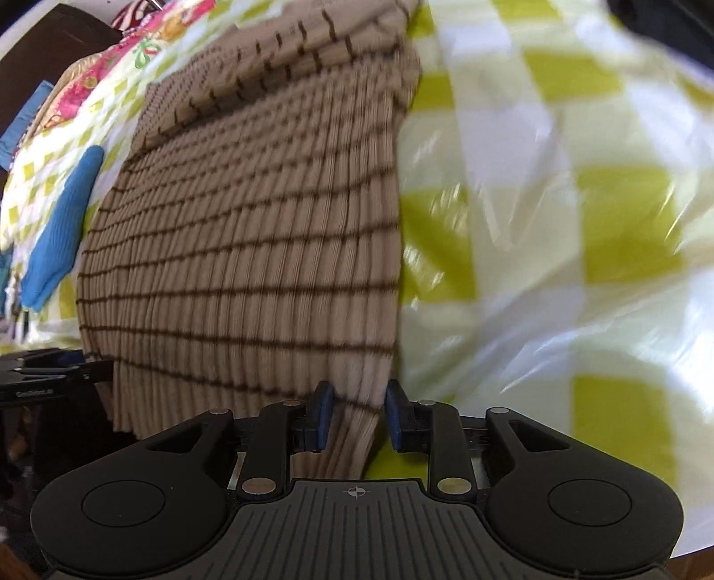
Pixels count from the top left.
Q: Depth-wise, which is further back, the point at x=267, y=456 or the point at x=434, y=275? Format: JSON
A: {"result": "point at x=434, y=275"}
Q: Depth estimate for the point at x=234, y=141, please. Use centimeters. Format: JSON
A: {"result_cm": 22.2}
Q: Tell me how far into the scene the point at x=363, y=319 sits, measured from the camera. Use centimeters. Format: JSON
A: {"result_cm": 14.3}
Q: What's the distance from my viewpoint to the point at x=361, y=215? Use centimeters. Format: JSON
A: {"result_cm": 15.4}
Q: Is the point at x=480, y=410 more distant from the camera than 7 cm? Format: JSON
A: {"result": true}
